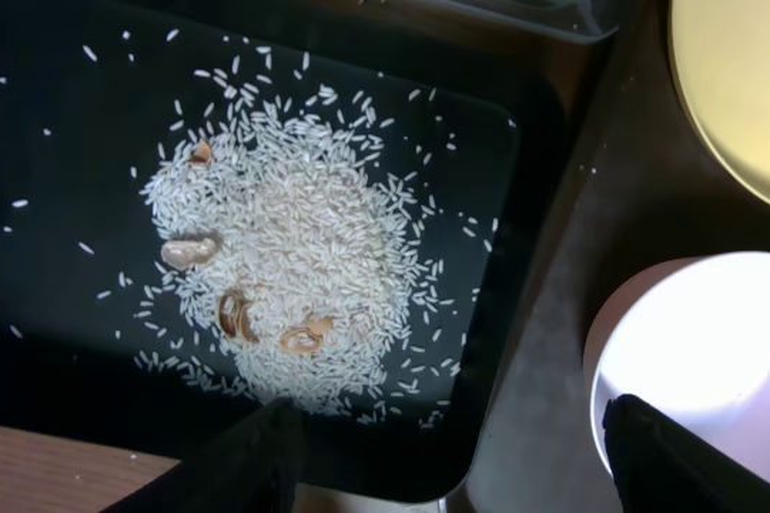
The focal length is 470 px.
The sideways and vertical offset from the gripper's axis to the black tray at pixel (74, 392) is 6.7 inches left and 2.9 inches down.
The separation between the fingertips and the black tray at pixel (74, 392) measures 8.1 inches.
